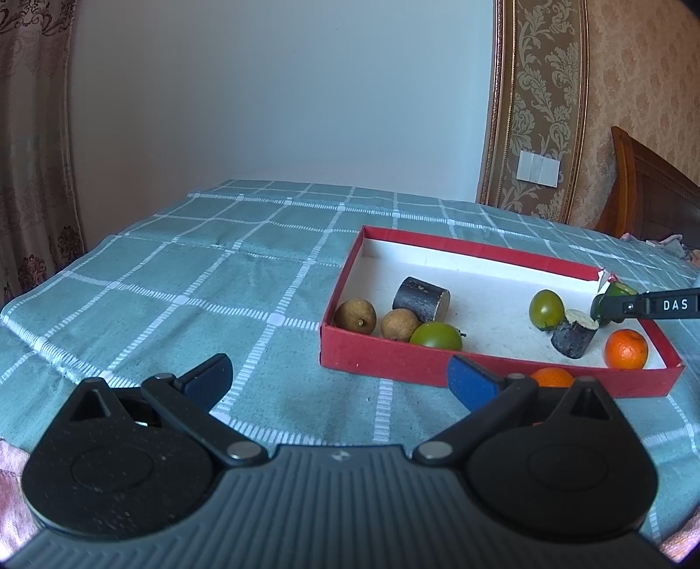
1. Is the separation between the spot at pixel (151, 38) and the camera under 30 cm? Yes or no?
no
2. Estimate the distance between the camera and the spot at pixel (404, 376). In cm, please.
19 cm
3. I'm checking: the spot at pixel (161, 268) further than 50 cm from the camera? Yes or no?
no
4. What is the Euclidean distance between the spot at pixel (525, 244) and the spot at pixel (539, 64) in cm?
67 cm
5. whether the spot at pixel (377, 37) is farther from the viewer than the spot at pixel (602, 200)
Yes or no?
no
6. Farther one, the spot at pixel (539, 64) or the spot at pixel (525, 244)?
the spot at pixel (539, 64)
